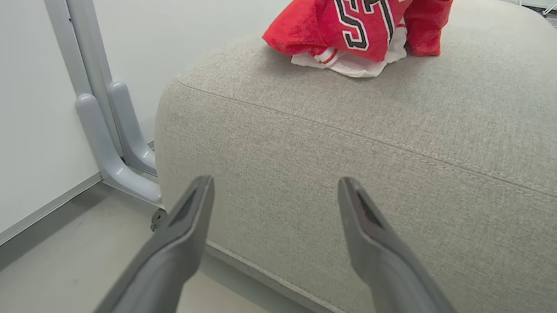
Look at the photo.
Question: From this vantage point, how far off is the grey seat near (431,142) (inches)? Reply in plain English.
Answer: Roughly 10.6 inches.

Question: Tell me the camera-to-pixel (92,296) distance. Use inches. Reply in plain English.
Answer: About 18.4 inches.

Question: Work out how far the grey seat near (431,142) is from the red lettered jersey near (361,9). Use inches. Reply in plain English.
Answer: About 5.9 inches apart.

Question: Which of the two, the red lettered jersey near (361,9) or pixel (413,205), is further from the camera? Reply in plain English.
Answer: Probably the red lettered jersey near (361,9).

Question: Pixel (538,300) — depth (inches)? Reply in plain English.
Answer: Its depth is about 9.5 inches.

